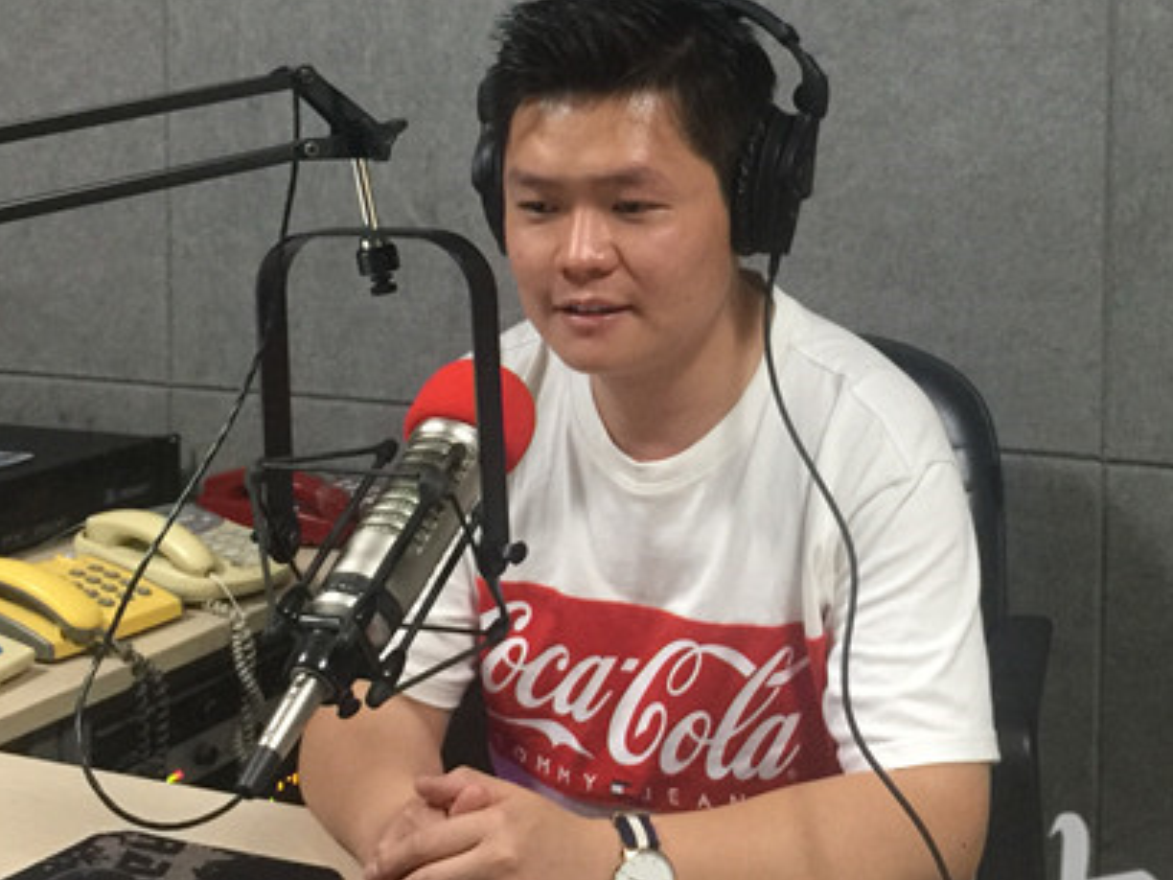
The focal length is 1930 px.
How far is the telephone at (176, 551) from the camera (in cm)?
202.0
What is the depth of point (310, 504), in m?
2.215
